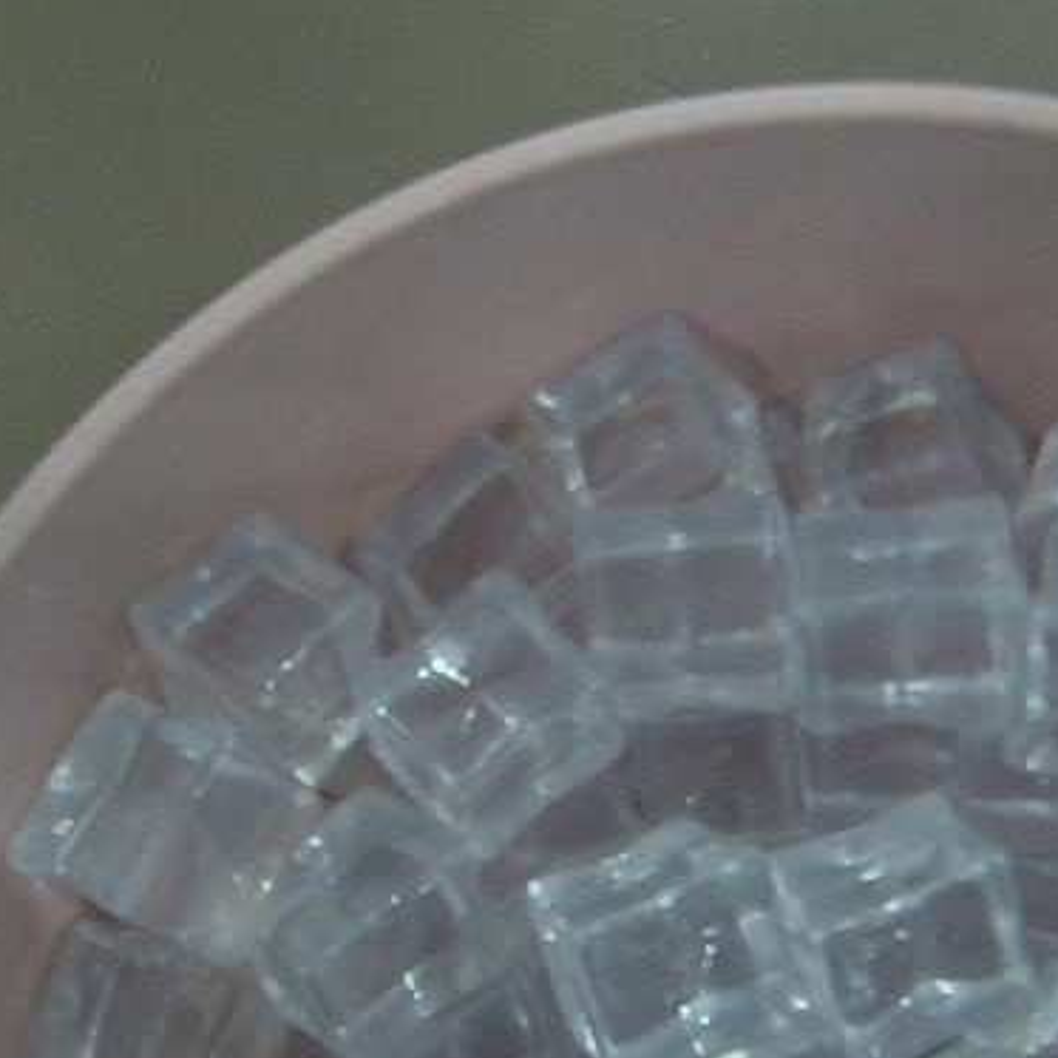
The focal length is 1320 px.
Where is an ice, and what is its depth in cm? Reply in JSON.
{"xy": [265, 628], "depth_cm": 15.2}
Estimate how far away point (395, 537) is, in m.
0.160
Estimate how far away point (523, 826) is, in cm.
15.7
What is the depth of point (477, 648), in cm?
15.7
